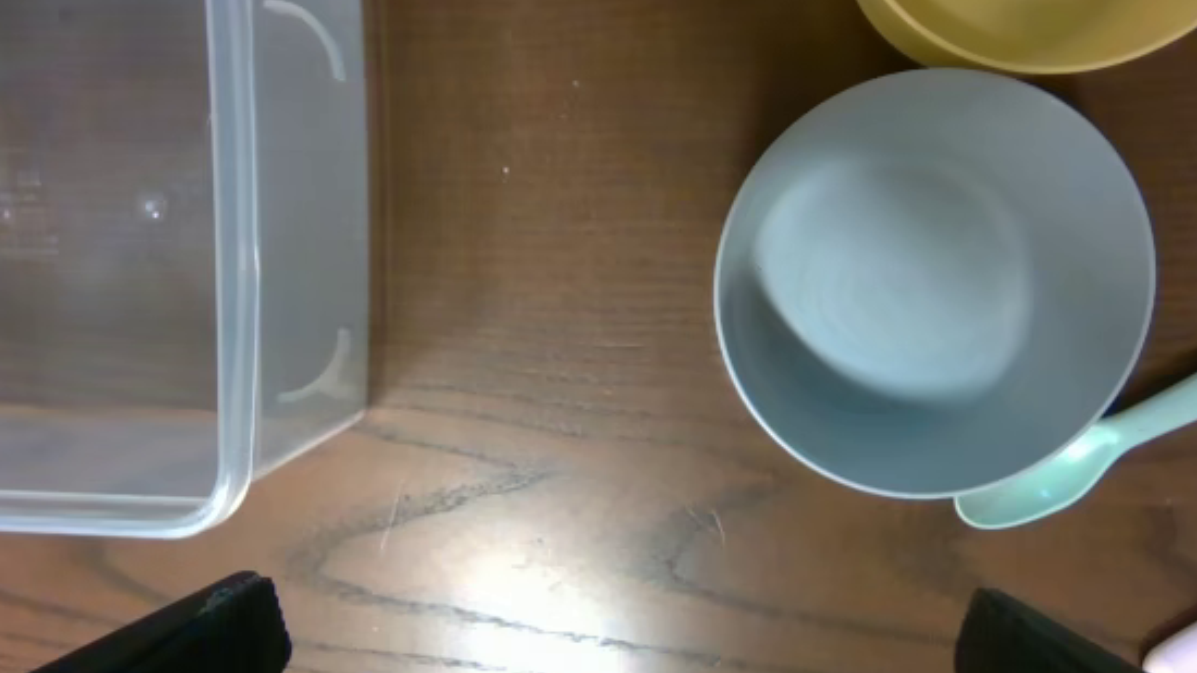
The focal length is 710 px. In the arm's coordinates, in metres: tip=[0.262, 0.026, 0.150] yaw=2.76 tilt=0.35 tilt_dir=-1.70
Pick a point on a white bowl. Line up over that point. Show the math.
White bowl: at (934, 275)
Going straight down, the gripper lands at: (652, 436)
Gap right in the image ~ 0.095 m
Gap up in the image ~ 0.059 m
Image right, in the arm's axes = (cos(yaw), sin(yaw)) = (cos(2.76), sin(2.76)) = (-0.928, 0.372)
Image up, in the arm's axes = (-sin(yaw), cos(yaw)) = (-0.372, -0.928)
Move = gap right * image right + gap up * image up = 0.095 * (-0.928, 0.372) + 0.059 * (-0.372, -0.928) = (-0.110, -0.019) m
New position = tip + move = (0.262, 0.026) + (-0.110, -0.019) = (0.152, 0.007) m
Length of the move = sqrt((-0.110)**2 + (-0.019)**2) = 0.112 m
Lined up before moving (within 0.02 m)? 0.112 >= 0.02, so no
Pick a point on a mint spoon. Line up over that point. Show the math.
Mint spoon: at (1139, 427)
Going straight down, the gripper lands at: (652, 436)
Gap right in the image ~ 0.162 m
Gap up in the image ~ 0.009 m
Image right, in the arm's axes = (cos(yaw), sin(yaw)) = (cos(2.76), sin(2.76)) = (-0.928, 0.372)
Image up, in the arm's axes = (-sin(yaw), cos(yaw)) = (-0.372, -0.928)
Move = gap right * image right + gap up * image up = 0.162 * (-0.928, 0.372) + 0.009 * (-0.372, -0.928) = (-0.154, 0.052) m
New position = tip + move = (0.262, 0.026) + (-0.154, 0.052) = (0.108, 0.078) m
Length of the move = sqrt((-0.154)**2 + 0.052**2) = 0.163 m
Lined up before moving (within 0.02 m)? 0.163 >= 0.02, so no
